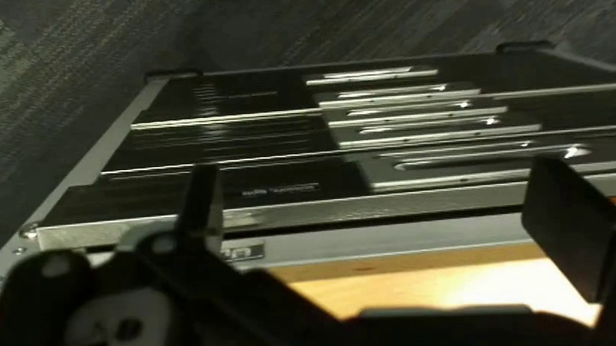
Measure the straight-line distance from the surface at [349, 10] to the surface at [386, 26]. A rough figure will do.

82 mm

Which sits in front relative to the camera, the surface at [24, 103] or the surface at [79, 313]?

the surface at [79, 313]

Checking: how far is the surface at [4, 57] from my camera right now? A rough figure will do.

1099 mm

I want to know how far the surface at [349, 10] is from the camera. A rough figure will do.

1109 mm

